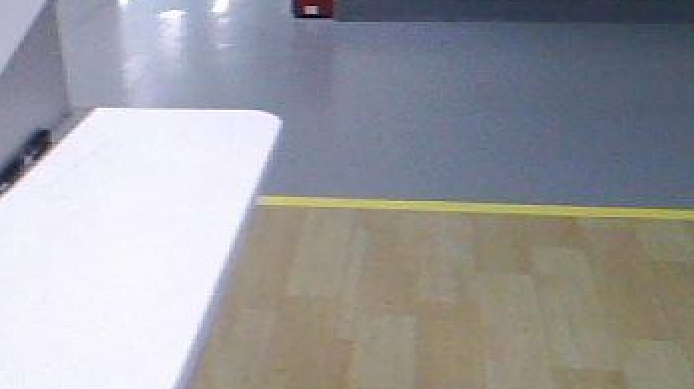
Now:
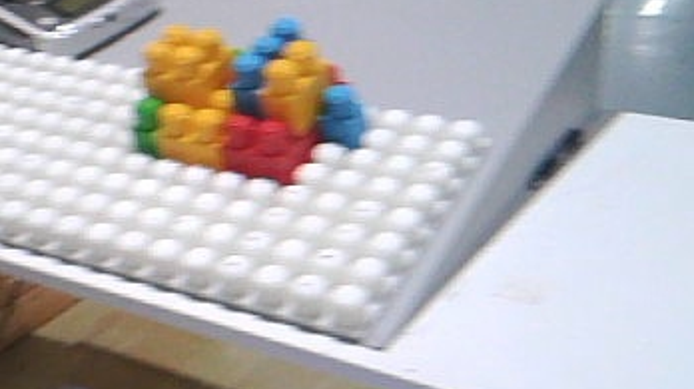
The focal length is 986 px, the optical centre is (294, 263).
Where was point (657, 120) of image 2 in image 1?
[123, 111]
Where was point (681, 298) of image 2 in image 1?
[115, 273]
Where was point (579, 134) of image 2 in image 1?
[47, 134]
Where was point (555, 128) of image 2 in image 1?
[15, 131]
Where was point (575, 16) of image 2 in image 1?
[15, 22]
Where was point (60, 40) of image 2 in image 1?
out of view
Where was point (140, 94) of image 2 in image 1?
out of view
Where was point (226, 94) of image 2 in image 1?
out of view
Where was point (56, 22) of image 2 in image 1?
out of view
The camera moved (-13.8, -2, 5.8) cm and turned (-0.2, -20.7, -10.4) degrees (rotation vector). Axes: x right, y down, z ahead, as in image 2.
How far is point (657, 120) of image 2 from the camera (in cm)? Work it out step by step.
Match in image 1: (123, 111)
Lens distortion: small
Without the rotation = (123, 111) rotated by (0.2, 20.7, 10.4) degrees = (512, 110)
Shift in x = 512 − 657 = -145 px
Pixels from centre = 512 − 294 = 218 px
Depth = (focal length × move right − pixels from centre × move ahead) / shift = (986 × (-13.8) − 218 × 5.8) / (-145) = (-13606.8 − 1264.4) / (-145) = -14871.2 / (-145) = 102.6 cm
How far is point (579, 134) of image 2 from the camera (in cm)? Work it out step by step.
Match in image 1: (47, 134)
Lens distortion: small
Without the rotation = (47, 134) rotated by (0.2, 20.7, 10.4) degrees = (434, 124)
Shift in x = 434 − 579 = -145 px
Pixels from centre = 434 − 294 = 140 px
Depth = (focal length × move right − pixels from centre × move ahead) / shift = (986 × (-13.8) − 140 × 5.8) / (-145) = (-13606.8 − 812) / (-145) = -14418.8 / (-145) = 99.4 cm
